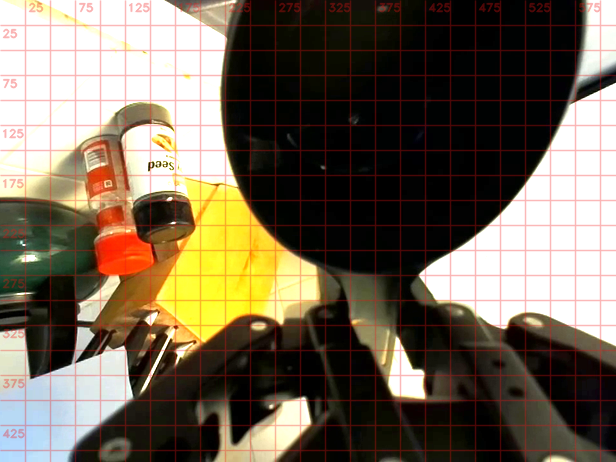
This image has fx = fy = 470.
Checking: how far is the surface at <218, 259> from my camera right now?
49.3 cm
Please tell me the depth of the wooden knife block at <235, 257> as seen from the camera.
51.5 cm
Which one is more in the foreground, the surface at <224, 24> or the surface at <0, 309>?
The surface at <224, 24>
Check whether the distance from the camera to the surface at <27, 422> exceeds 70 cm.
No
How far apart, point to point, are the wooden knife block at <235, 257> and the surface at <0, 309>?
22.8 cm
